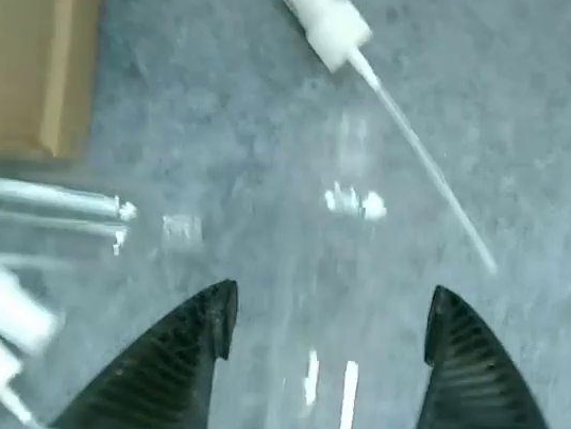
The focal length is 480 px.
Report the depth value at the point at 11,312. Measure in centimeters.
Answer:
The camera is 18.8 centimeters from the point at 11,312.
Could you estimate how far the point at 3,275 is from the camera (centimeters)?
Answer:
Roughly 19.0 centimeters.
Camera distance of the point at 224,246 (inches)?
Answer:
Depth: 8.3 inches.
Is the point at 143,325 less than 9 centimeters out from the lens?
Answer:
no
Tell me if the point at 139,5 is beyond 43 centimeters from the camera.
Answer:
no
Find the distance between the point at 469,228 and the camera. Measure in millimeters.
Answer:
I'd say 226 millimeters.
